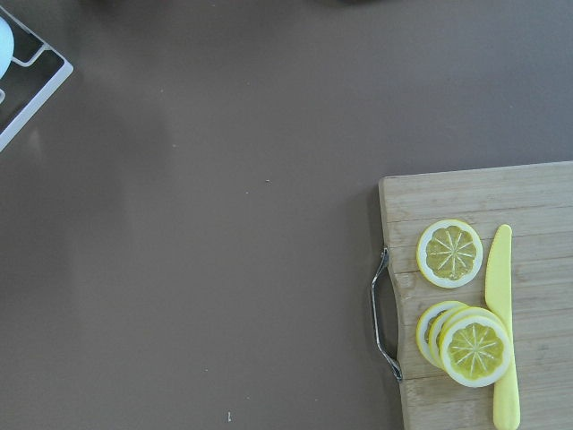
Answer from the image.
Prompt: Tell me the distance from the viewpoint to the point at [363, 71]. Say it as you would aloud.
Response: thirty-nine centimetres

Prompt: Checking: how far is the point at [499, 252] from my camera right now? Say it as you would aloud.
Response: thirty-six centimetres

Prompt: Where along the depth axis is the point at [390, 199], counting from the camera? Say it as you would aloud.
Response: thirty-seven centimetres

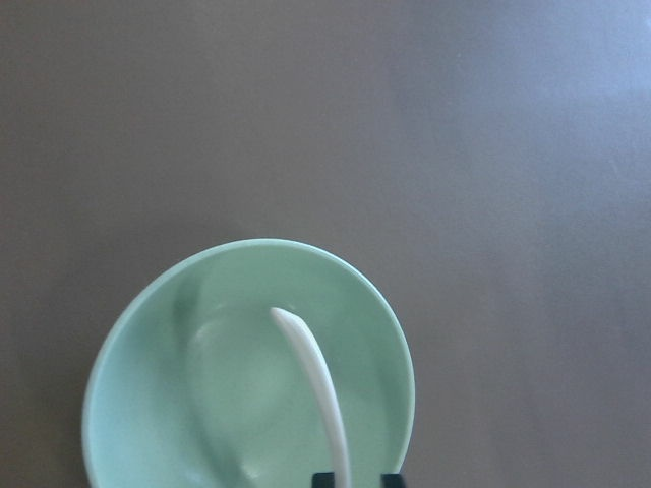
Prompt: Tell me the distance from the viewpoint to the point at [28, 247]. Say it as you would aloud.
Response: twenty-two centimetres

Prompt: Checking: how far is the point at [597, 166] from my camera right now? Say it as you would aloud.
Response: thirty-six centimetres

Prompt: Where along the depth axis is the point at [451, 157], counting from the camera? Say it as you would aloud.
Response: thirty-one centimetres

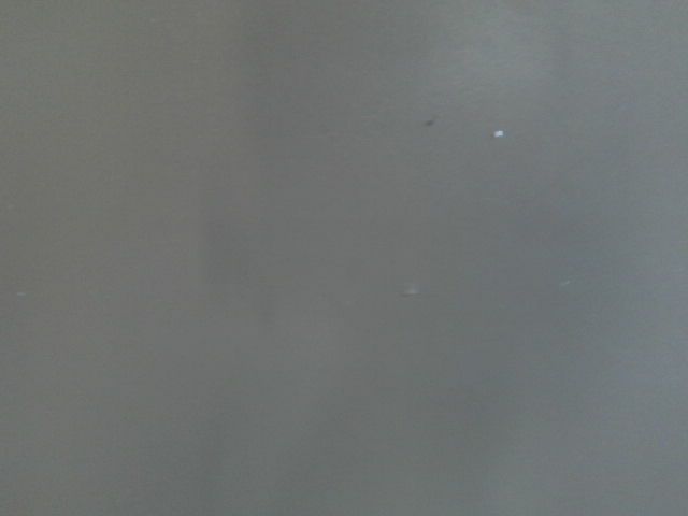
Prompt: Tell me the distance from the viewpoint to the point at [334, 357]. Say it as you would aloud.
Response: twenty-seven centimetres

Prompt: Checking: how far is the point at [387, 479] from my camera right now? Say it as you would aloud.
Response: twenty-seven centimetres

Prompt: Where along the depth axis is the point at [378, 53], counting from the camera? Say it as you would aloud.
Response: twenty-eight centimetres

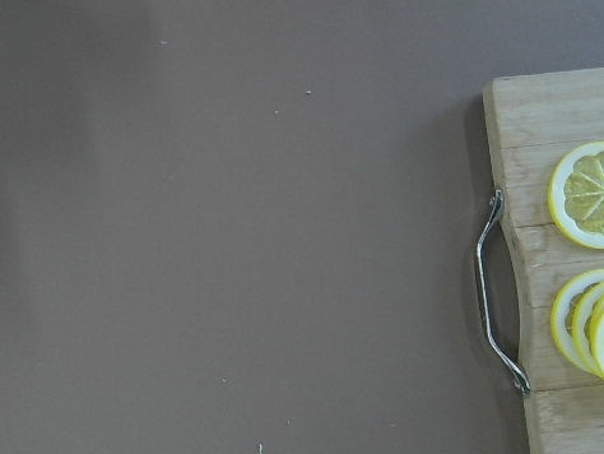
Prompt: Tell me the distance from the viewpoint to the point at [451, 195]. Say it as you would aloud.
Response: thirty-five centimetres

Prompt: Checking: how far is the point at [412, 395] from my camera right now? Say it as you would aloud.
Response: thirty-four centimetres

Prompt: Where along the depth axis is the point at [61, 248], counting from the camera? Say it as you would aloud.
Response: thirty-three centimetres

